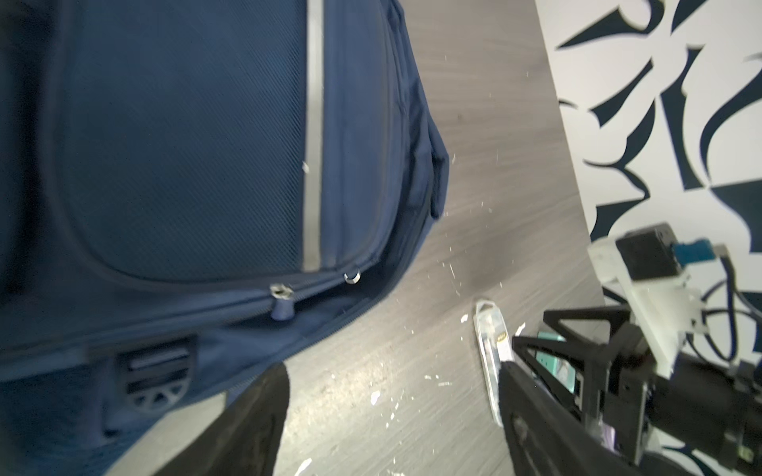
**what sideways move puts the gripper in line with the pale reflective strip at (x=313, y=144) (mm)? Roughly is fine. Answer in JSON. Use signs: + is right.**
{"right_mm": -43}

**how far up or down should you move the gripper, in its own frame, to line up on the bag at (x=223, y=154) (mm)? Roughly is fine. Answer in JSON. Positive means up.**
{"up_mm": 58}

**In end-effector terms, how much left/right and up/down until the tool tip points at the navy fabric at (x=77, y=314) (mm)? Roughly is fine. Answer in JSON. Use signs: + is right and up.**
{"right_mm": -133, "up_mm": 5}

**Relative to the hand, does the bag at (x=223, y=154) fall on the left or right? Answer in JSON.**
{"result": "left"}

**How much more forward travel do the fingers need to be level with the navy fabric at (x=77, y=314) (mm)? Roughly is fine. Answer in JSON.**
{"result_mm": 27}

